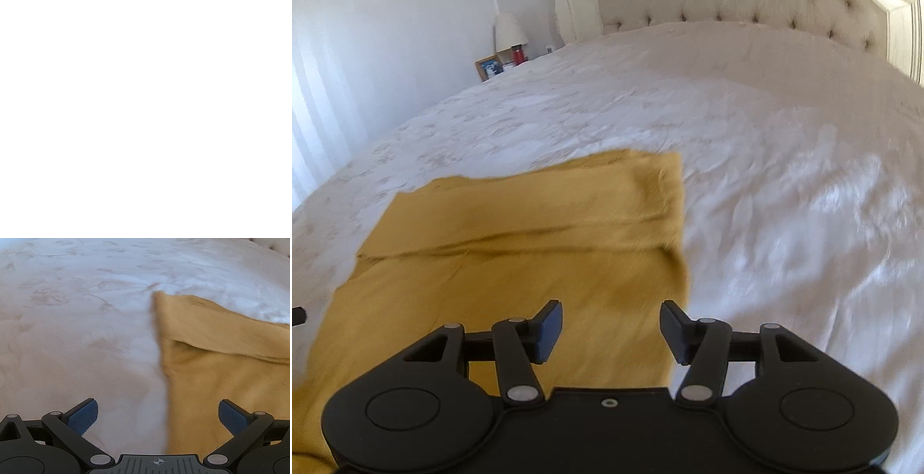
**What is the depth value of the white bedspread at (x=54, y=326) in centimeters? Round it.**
25

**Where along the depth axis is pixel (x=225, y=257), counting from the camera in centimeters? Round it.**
79

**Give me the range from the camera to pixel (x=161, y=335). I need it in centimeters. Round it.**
26

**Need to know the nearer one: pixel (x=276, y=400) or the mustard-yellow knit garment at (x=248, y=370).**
pixel (x=276, y=400)

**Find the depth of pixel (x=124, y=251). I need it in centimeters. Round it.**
54

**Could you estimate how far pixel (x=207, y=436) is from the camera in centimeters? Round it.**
16

